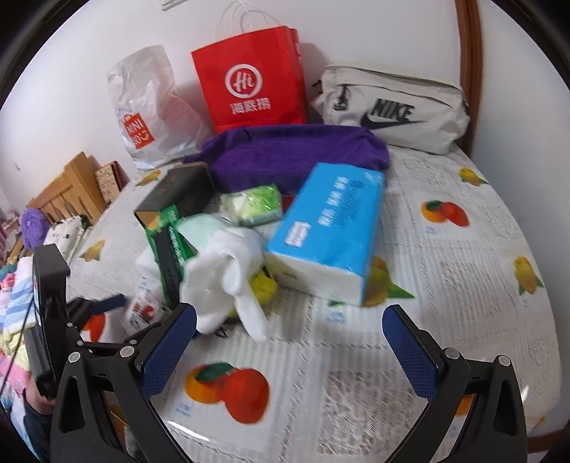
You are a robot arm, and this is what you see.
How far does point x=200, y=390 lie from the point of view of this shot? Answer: 15 cm.
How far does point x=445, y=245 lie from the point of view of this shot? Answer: 22 cm.
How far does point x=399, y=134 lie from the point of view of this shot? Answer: 37 cm.
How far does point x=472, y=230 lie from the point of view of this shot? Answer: 23 cm.
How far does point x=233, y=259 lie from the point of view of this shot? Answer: 16 cm.
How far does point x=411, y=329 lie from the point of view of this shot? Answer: 8 cm.
